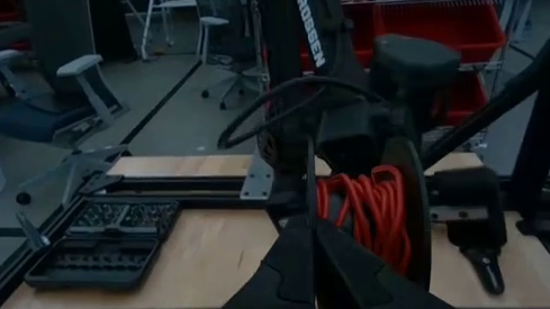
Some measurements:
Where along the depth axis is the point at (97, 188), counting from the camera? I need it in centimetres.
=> 66.2
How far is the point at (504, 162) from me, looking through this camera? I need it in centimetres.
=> 203.1
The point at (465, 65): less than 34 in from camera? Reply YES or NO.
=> NO
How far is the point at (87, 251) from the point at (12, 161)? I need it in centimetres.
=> 250.4
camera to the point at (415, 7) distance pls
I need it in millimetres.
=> 1877
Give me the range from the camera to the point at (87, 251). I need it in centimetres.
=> 53.1
